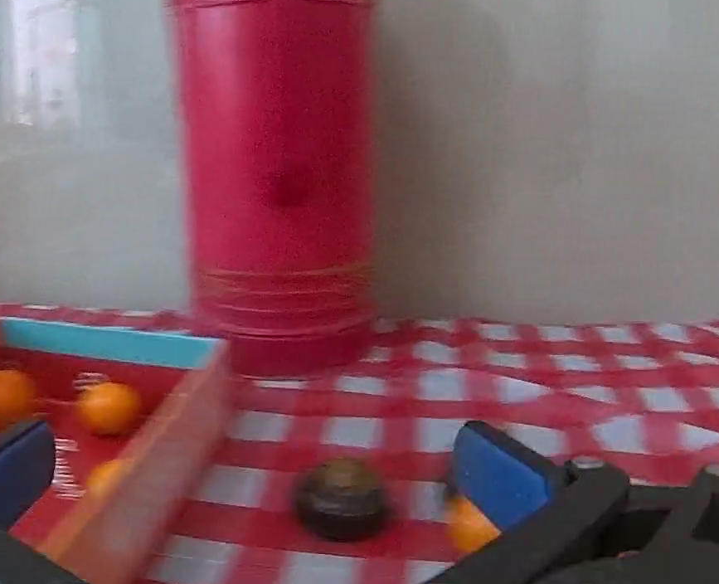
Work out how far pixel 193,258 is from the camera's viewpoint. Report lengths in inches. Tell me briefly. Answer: The camera is 17.3 inches from pixel 193,258.
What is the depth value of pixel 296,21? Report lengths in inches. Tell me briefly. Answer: 13.8 inches from the camera.
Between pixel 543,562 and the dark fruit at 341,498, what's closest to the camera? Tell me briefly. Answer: That's pixel 543,562.
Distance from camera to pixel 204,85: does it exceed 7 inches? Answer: Yep.
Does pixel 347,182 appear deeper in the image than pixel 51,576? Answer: Yep.
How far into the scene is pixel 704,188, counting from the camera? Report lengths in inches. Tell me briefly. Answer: Approximately 20.1 inches.
